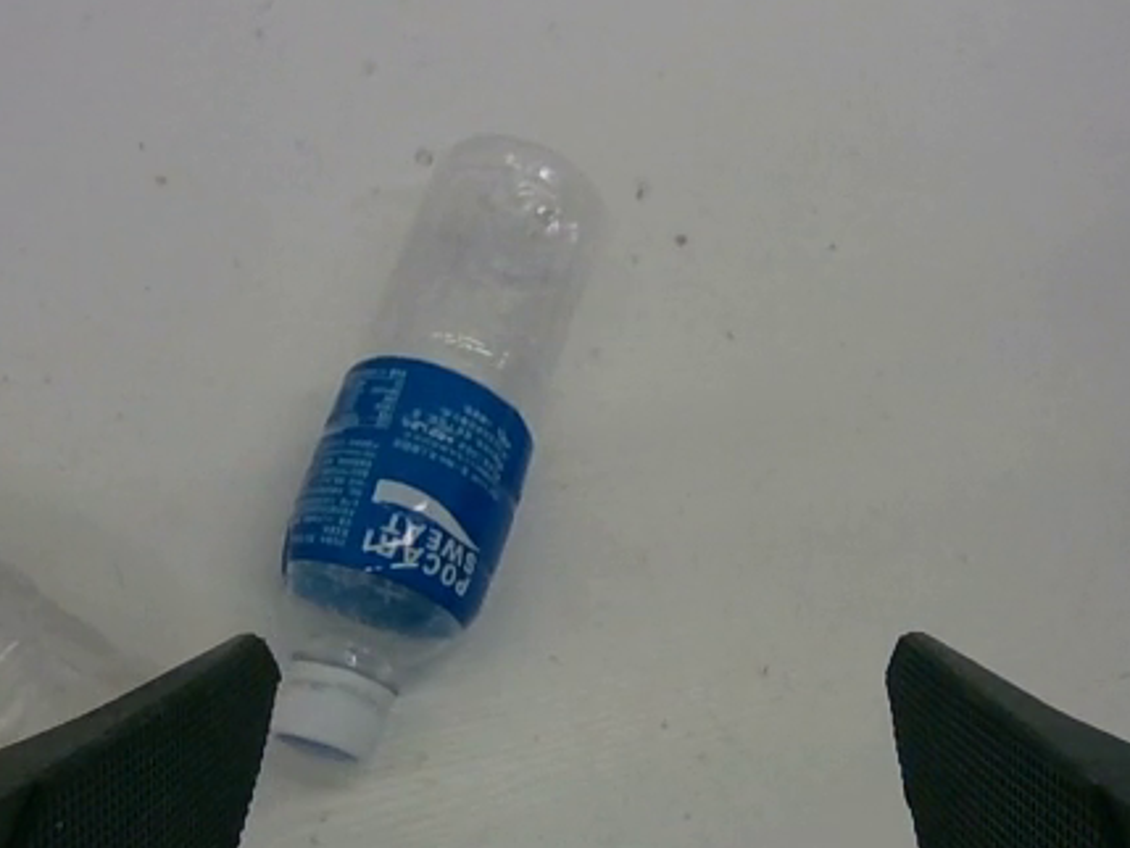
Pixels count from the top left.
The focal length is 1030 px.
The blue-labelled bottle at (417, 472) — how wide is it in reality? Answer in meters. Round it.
0.06 m.
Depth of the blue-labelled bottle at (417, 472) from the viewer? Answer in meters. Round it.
0.29 m.
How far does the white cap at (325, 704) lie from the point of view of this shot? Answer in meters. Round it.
0.28 m.
